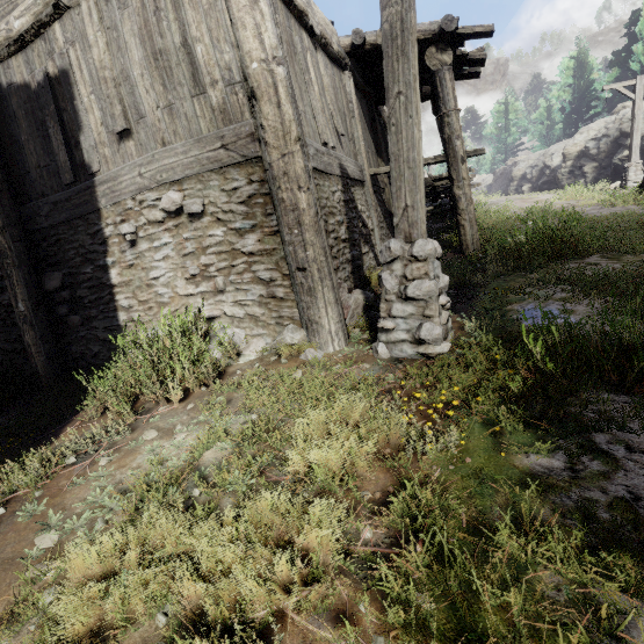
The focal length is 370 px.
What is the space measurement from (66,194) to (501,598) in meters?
6.74

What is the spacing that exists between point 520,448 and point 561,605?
1.02m

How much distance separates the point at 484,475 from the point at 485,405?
0.75 meters

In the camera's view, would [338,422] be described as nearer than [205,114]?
Yes

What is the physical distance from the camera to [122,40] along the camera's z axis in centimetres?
470

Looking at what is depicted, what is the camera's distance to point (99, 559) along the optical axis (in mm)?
1976

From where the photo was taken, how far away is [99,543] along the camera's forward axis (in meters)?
2.31

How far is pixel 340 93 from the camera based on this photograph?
7958 mm

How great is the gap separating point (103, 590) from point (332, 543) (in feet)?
4.22

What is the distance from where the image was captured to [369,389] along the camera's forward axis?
3.38 metres

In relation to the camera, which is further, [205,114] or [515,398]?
[205,114]

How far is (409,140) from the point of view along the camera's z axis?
3793mm

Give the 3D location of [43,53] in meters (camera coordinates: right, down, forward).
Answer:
(-3.91, -3.76, 5.17)

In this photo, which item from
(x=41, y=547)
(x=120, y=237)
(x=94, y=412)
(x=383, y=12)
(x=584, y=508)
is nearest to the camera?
(x=584, y=508)

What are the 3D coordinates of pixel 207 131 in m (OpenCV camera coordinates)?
(-1.43, -2.37, 4.62)

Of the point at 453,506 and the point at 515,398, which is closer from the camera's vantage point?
the point at 453,506

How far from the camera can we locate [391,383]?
3609 mm

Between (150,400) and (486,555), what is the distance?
3346 mm

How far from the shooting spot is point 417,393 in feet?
10.2

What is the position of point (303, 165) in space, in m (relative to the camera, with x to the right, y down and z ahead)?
(-0.22, -1.82, 4.32)

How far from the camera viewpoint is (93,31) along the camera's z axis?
4.72 meters

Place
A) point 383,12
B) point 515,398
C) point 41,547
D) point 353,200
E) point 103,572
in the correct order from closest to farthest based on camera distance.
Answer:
point 103,572 < point 41,547 < point 515,398 < point 383,12 < point 353,200

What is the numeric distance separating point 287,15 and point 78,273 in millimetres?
5046
